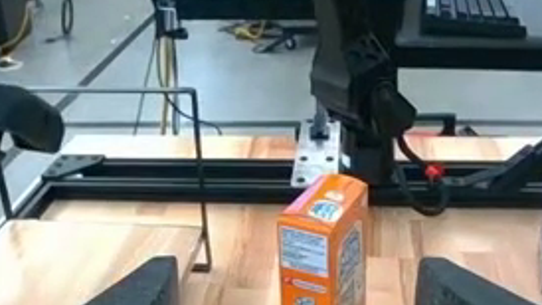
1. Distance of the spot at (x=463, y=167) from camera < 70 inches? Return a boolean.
True
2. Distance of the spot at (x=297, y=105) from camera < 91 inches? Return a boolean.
False
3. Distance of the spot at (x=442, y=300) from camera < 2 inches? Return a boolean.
False
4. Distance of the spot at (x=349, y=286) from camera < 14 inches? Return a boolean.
False
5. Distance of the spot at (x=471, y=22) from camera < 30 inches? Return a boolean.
False
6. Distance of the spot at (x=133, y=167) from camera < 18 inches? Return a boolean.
False
